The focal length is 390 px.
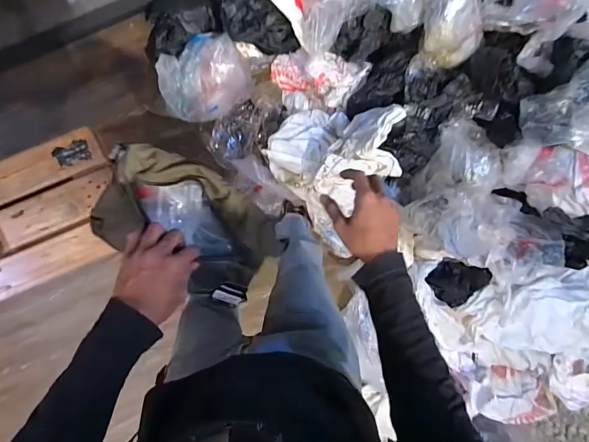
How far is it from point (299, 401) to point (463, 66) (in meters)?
0.992

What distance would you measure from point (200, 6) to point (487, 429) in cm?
153.9

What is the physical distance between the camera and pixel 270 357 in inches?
21.95

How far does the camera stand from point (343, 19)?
956 millimetres

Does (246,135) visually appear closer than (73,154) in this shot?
No

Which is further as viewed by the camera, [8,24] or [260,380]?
[8,24]

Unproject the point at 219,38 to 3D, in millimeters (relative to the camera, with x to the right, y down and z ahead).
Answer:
(-205, -506, 1038)

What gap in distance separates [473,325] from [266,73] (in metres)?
1.043

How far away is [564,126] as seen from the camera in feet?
3.197

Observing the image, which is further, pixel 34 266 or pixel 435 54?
pixel 435 54

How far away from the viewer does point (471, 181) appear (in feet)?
3.407

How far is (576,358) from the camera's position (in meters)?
1.253

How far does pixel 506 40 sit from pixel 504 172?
369 mm

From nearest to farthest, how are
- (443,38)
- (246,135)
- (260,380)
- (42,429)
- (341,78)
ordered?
(42,429), (260,380), (443,38), (341,78), (246,135)

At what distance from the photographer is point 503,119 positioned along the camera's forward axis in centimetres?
104.5

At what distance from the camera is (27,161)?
2.745 ft

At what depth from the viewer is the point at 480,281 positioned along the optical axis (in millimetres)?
1179

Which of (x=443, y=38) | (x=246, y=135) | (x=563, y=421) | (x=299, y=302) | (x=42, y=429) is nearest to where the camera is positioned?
(x=42, y=429)

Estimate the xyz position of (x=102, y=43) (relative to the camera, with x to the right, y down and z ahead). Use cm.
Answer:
(-57.9, -54.1, 115.4)

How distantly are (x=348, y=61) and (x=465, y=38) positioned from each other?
12.65 inches

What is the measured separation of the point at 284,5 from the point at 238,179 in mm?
552

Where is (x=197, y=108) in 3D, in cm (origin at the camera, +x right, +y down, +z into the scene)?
(-28.9, -34.1, 114.9)

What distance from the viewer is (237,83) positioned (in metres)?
1.153
